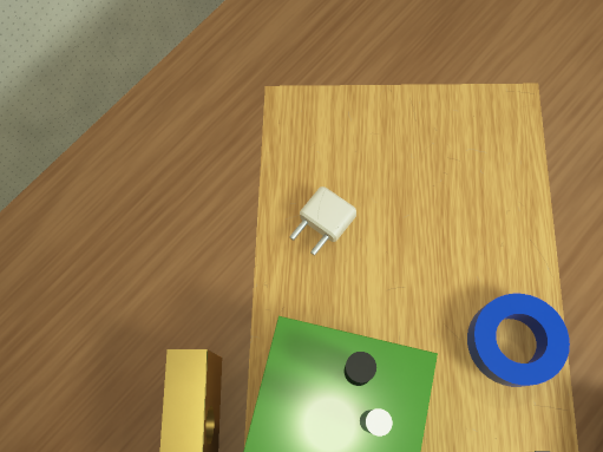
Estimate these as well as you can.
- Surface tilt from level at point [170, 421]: 0°
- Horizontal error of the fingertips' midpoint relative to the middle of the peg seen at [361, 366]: 1.6 inches
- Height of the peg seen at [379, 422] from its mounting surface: 2.0 inches
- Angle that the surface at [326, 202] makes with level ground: 0°
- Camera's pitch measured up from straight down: 21°
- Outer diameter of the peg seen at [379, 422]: 0.5 inches
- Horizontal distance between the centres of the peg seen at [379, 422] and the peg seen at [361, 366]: 1.1 inches
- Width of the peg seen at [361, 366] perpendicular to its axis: 0.6 inches
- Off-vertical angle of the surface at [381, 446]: 90°
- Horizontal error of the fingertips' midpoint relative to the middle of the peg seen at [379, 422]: 1.1 inches
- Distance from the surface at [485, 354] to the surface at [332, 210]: 5.5 inches
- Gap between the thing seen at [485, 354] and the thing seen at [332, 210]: 4.2 inches
